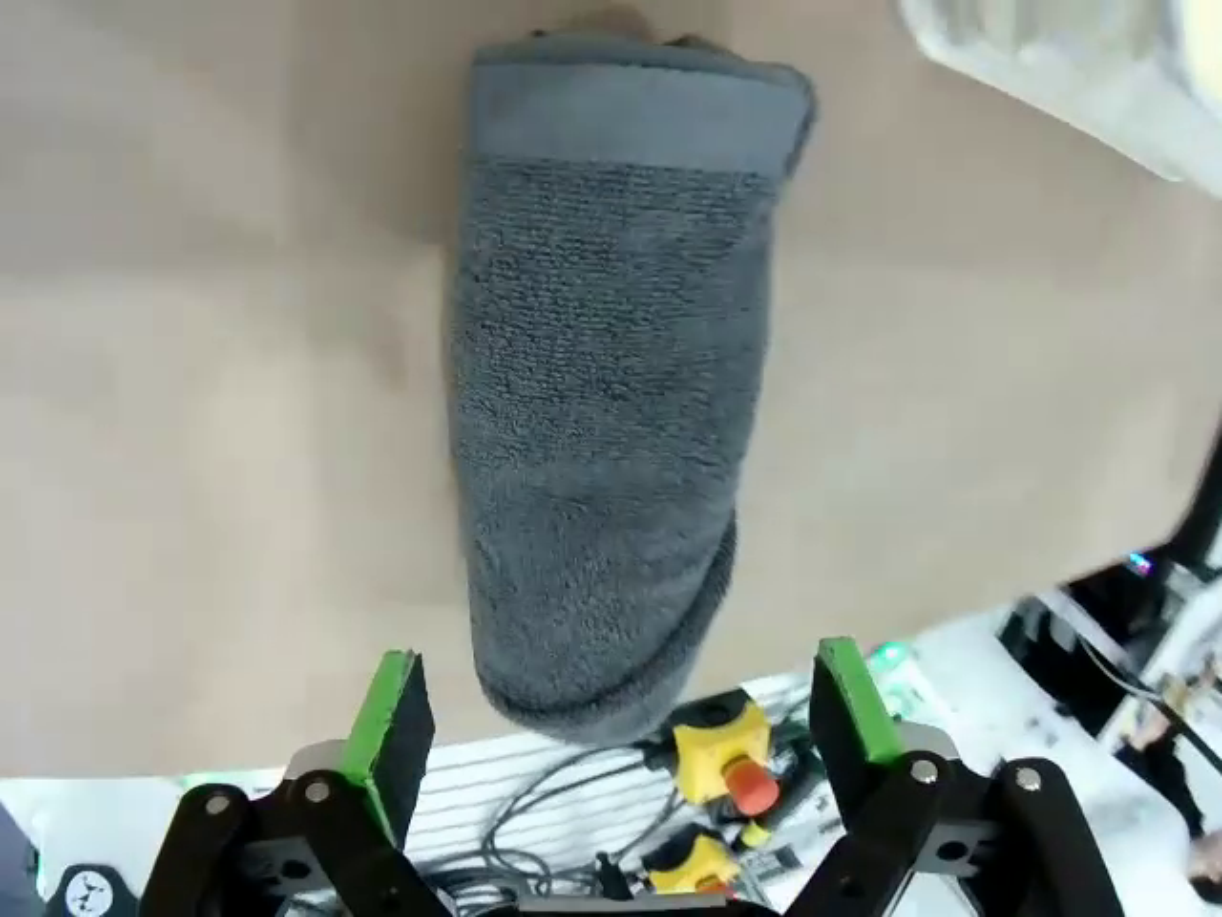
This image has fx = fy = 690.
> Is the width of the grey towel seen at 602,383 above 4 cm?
yes
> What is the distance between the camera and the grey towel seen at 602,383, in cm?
15.9
